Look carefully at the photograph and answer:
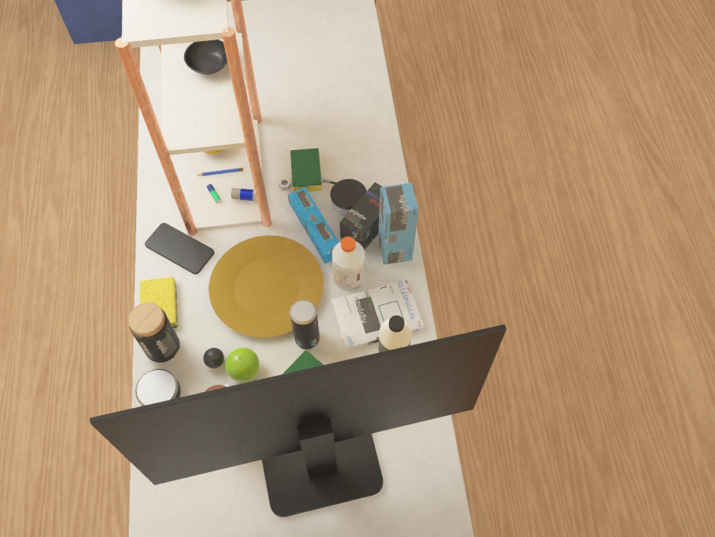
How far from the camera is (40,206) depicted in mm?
2532

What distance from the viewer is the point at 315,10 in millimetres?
2063

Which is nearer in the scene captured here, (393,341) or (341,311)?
(393,341)

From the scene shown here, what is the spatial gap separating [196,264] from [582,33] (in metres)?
1.96

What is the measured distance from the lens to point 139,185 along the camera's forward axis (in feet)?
5.86

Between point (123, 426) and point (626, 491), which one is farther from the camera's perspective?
point (626, 491)

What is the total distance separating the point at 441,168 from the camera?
260.0 centimetres

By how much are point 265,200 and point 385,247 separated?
28.0 cm

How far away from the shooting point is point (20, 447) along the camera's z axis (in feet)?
7.02

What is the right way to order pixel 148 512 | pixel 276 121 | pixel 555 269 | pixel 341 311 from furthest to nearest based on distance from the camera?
pixel 555 269 → pixel 276 121 → pixel 341 311 → pixel 148 512

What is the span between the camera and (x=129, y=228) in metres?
2.49

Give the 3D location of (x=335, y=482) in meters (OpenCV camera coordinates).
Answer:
(-0.042, 0.408, 1.443)

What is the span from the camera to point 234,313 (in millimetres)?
1613

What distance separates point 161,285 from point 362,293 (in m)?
0.43

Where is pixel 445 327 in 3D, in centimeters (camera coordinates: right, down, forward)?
(26.8, 18.2, 231.4)

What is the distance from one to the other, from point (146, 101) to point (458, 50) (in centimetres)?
179.6

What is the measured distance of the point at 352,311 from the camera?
63.38 inches

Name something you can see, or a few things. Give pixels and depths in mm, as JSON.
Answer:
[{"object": "can", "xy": [304, 324], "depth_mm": 1470}, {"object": "box", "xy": [397, 222], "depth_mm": 1534}]
